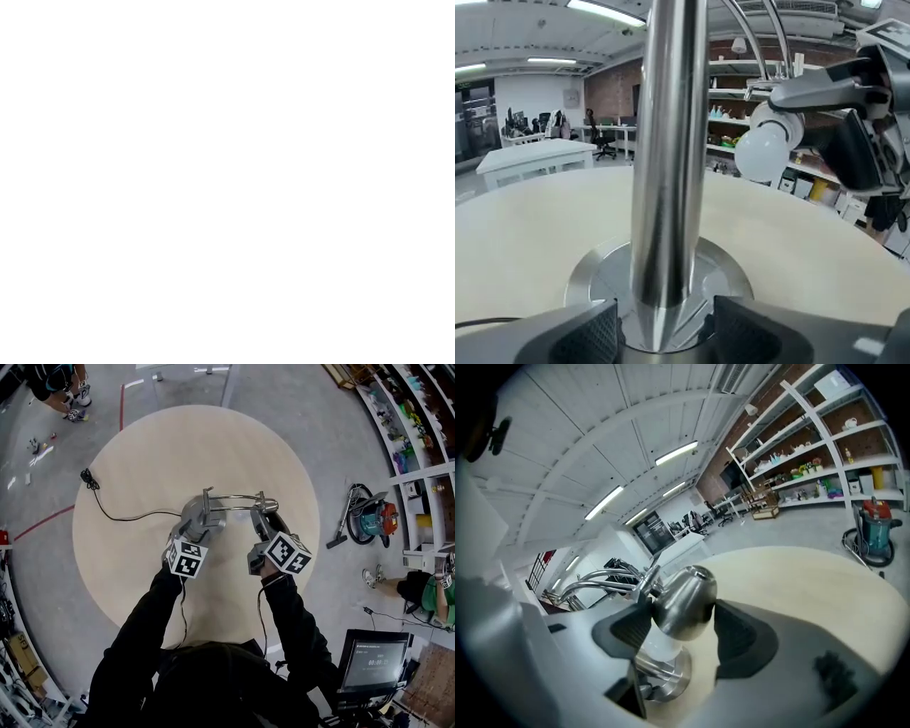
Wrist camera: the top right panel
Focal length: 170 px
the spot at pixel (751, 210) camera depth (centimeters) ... 33.0
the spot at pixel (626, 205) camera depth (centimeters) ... 30.4
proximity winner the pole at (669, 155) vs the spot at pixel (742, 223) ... pole at (669, 155)
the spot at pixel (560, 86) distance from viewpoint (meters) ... 4.813
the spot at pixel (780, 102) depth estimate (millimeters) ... 145
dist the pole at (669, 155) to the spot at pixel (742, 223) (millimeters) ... 245
